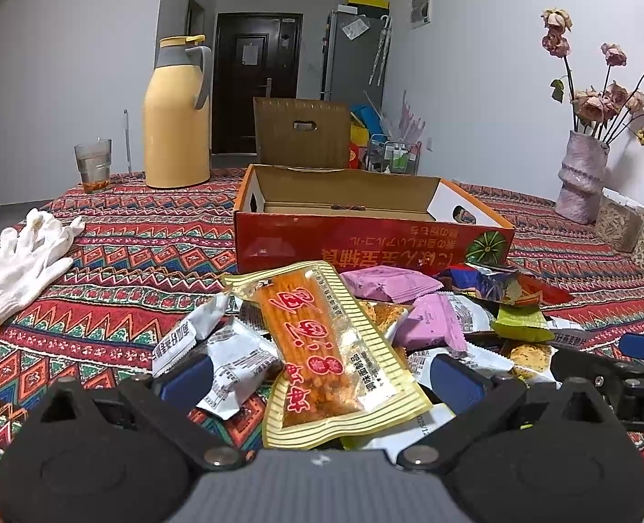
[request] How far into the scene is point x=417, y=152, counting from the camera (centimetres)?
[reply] Roughly 214.0 cm.
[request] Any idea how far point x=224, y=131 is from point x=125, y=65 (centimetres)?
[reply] It's about 245.7 cm.
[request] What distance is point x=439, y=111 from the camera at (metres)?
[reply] 1.826 m or so.
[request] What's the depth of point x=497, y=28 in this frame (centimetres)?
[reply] Estimated at 113.6 cm.
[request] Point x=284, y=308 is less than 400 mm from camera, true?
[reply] Yes.
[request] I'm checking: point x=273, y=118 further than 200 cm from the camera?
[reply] No.
